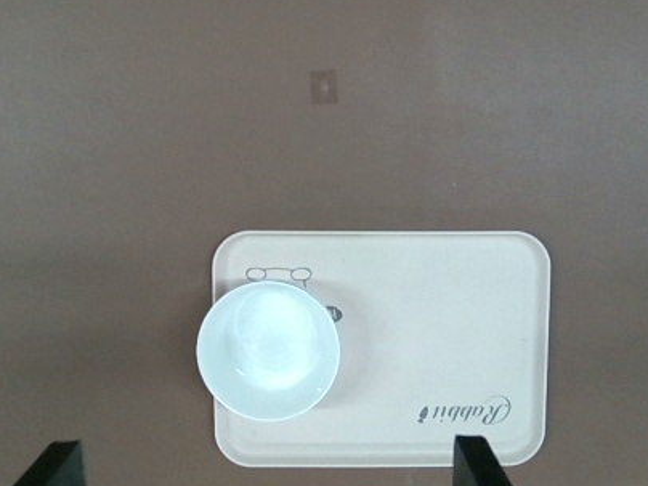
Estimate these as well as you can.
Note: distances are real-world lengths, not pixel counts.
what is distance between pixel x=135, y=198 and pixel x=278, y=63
17.7 centimetres
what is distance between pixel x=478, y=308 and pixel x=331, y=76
25.0 centimetres
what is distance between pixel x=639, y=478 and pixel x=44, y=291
58.4 centimetres
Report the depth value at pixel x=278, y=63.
54.6 centimetres
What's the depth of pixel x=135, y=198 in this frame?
55.8 centimetres
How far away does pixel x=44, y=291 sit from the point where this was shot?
56.6 centimetres
